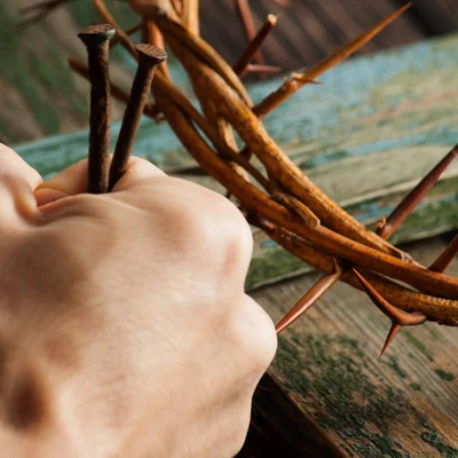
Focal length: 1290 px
### How far from the camera would you say the thorn at column 391, row 312 is, in cm?
38.6 cm.

### How far from the camera would you say the rusty nail at column 99, row 103 is, in cm?
33.6 cm.

### How far from the camera would you say the spot at column 175, row 160 is, in cm?
54.4 cm.

### How far from the camera would you say the spot at column 362, row 252 is, in cm?
39.8 cm.

### How far from the camera would you say the spot at column 245, row 329 is, in cm?
34.3 cm.

### How far from the camera would you say the spot at column 451, row 350 is, in cm?
46.1 cm.

### Any idea how far the thorn at column 391, row 312 is from the rusty nail at column 99, row 103, in cm?
11.5 cm.

